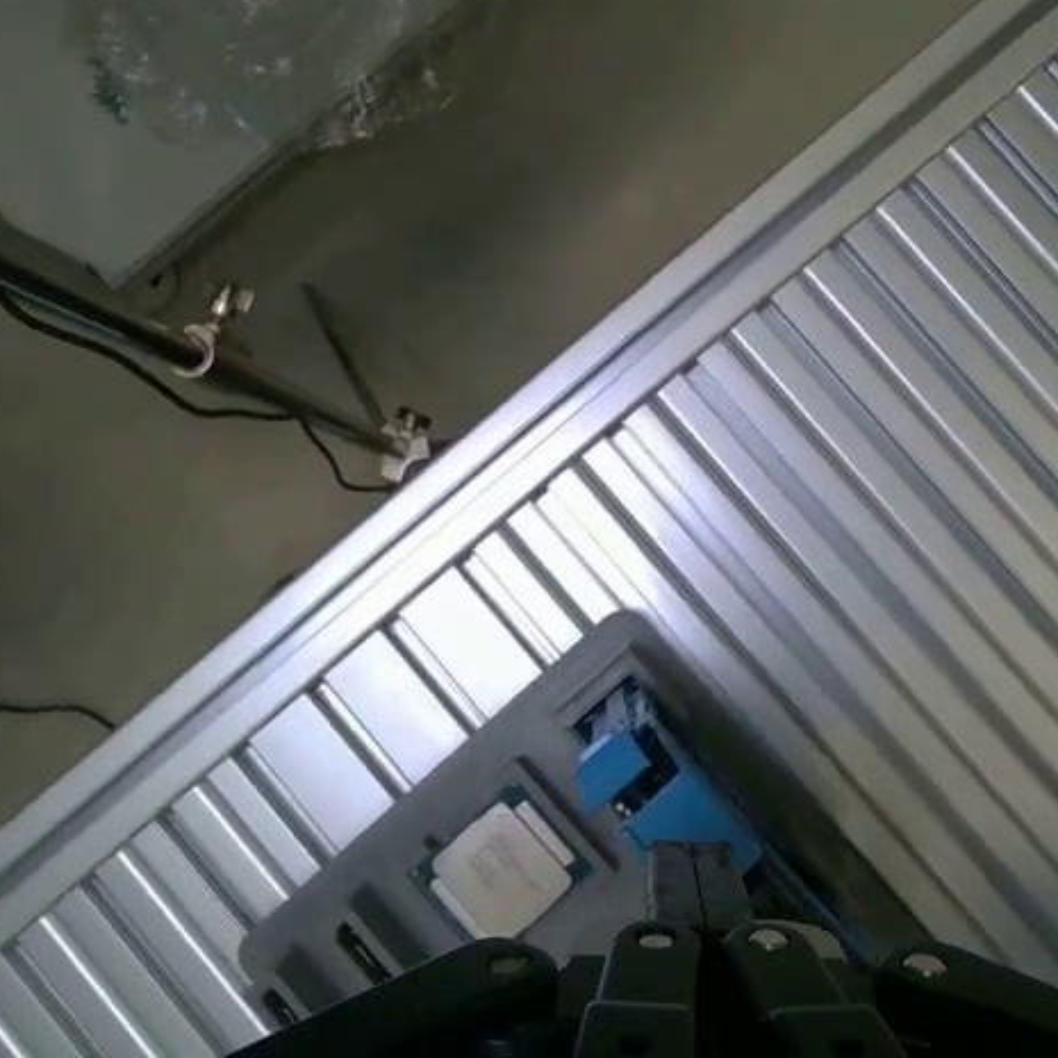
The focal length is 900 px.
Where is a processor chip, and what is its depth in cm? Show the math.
Position in the image: (503, 861)
Edges: (453, 916), (552, 828)
Apparent span = sqrt((552 - 453)**2 + (916 - 828)**2) = 132 px
Actual span ~ 4.9 cm
Distance = focal length * actual span / apparent span = 900 * 4.9 / 132 = 33.4 cm
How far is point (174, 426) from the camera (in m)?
1.223
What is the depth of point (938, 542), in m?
0.360
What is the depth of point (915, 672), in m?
0.356
